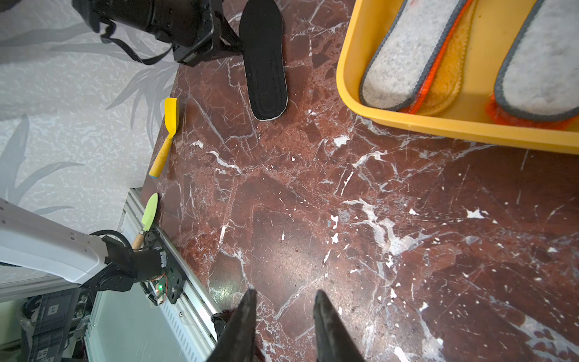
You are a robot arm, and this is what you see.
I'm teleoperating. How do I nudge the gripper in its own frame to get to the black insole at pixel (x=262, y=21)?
Go 4.1 cm left, 16.8 cm up and 40.3 cm forward.

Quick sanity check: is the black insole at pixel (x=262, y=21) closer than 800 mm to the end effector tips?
Yes.

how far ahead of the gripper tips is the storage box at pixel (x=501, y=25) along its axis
Something like 17.5 cm.

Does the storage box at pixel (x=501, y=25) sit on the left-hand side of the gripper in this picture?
No.

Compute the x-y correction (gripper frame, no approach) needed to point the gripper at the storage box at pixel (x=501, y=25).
The in-plane displacement from the gripper axis to the storage box at pixel (x=501, y=25) amounts to 20.8 cm right and 12.6 cm up.

